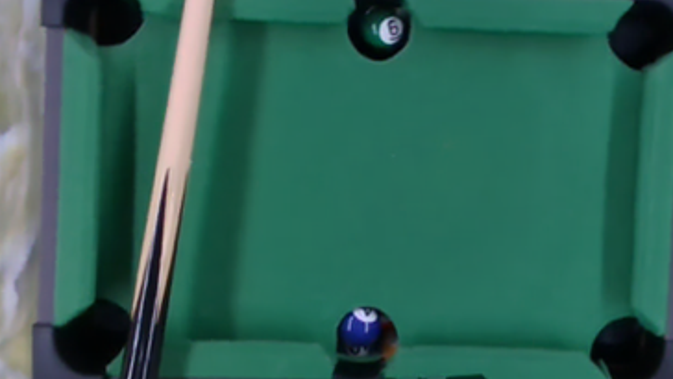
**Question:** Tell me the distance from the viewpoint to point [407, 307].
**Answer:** The camera is 469 mm from point [407, 307].

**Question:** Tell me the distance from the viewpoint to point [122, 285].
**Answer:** The camera is 479 mm from point [122, 285].

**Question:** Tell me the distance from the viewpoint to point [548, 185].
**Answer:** The camera is 458 mm from point [548, 185].

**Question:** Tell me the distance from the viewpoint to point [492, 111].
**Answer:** The camera is 457 mm from point [492, 111].

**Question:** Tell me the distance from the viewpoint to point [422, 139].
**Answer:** The camera is 461 mm from point [422, 139].

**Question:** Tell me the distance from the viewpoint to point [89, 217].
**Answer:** The camera is 462 mm from point [89, 217].

